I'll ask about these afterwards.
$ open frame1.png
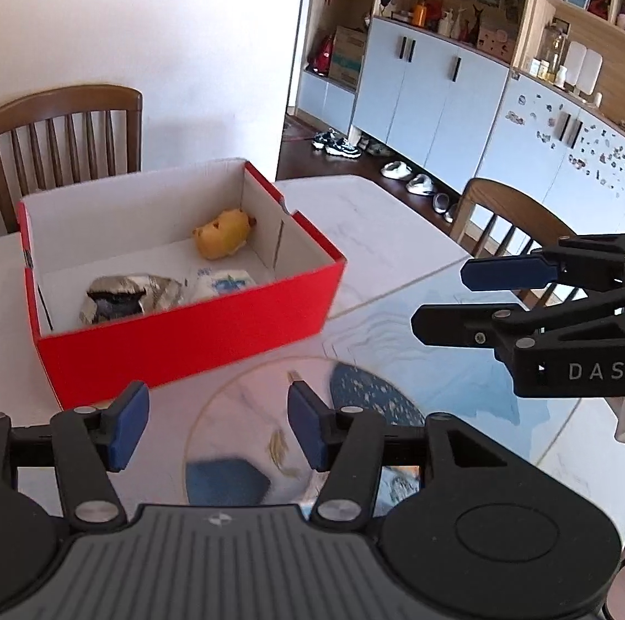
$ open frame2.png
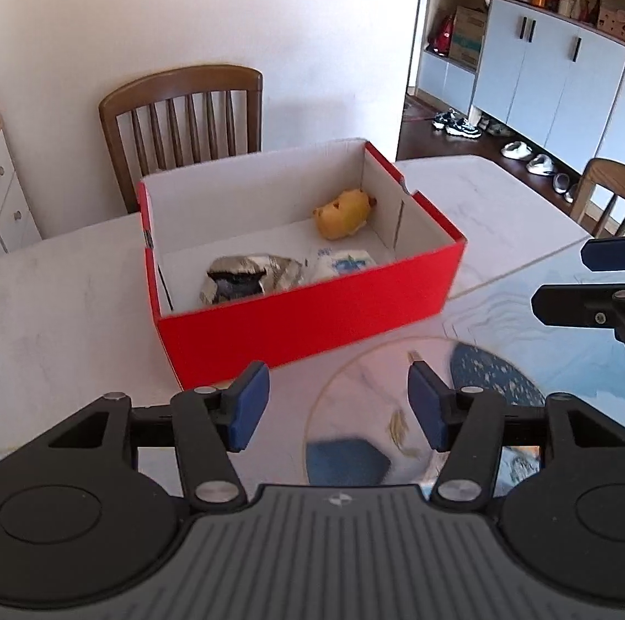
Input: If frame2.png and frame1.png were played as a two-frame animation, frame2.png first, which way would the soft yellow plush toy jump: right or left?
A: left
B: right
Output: A: left
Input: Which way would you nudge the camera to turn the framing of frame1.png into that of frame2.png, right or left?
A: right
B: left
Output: B: left
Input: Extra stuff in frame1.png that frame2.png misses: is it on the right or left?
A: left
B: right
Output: B: right
